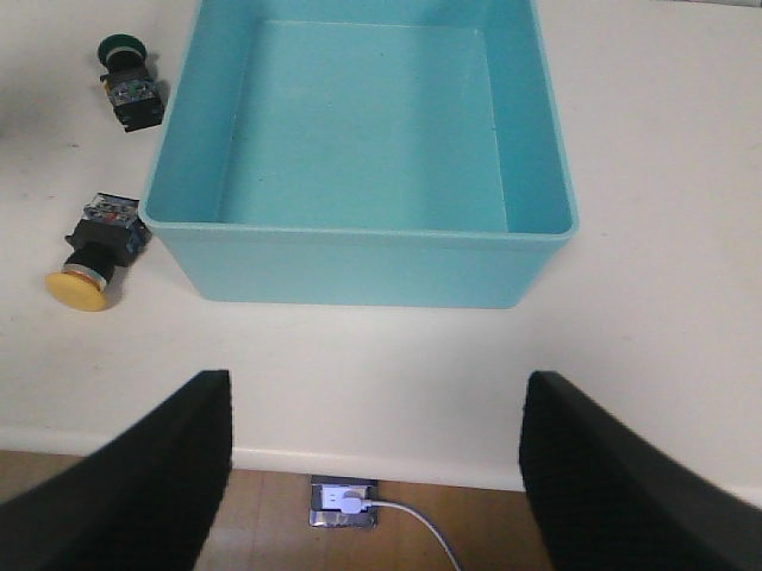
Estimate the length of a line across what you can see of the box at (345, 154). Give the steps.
True span: about 23.6 cm
Endpoints: (158, 154), (562, 154)
Span in the image = 562 - 158 = 404 px
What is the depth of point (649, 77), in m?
0.536
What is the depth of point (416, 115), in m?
0.497
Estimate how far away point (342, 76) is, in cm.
51.6
